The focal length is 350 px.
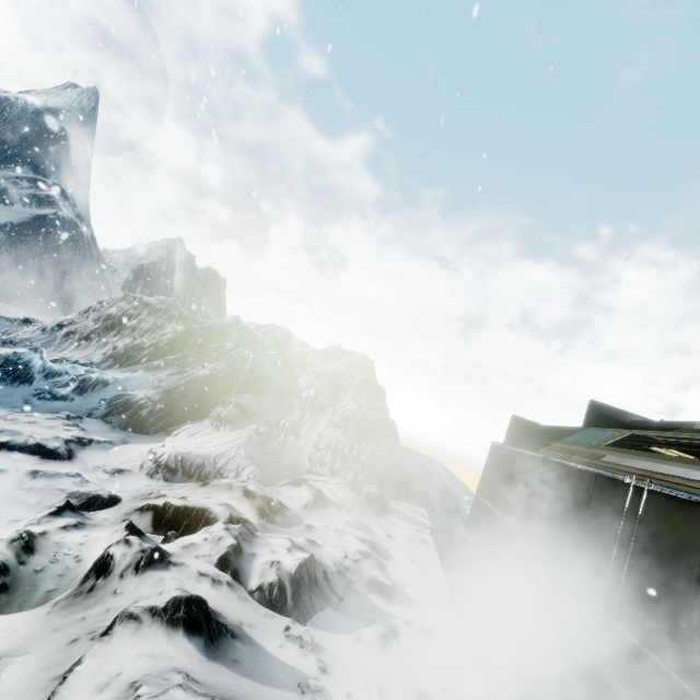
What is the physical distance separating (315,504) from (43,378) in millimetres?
9308

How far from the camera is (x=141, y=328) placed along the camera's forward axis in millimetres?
18719

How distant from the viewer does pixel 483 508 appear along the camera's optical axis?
852cm

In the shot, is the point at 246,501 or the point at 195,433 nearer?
the point at 246,501

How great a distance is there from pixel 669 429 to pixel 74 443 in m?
13.6

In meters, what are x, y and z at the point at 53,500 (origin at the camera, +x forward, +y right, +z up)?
(6.08, -5.16, -2.61)

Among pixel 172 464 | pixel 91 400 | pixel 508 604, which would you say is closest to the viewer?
pixel 508 604

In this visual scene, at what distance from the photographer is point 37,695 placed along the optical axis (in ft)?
8.23

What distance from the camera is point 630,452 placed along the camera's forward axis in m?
5.23

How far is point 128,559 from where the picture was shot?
406 cm

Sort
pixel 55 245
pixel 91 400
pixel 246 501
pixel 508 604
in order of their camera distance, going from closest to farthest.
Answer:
pixel 508 604 → pixel 246 501 → pixel 91 400 → pixel 55 245

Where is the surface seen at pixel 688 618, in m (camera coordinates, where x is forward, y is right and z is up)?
(2.87, 2.77, -2.20)

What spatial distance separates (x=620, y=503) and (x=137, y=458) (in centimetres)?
993

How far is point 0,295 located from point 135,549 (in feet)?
126

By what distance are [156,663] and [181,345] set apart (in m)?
14.2

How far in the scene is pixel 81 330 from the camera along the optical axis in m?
18.0

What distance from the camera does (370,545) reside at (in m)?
6.73

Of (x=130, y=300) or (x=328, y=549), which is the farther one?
(x=130, y=300)

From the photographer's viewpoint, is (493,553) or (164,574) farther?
(493,553)

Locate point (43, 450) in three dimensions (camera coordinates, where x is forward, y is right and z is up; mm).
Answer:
(7477, -6554, -2138)

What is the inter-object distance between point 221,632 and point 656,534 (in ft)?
14.4

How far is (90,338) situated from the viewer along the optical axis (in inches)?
701

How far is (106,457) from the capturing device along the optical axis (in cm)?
877
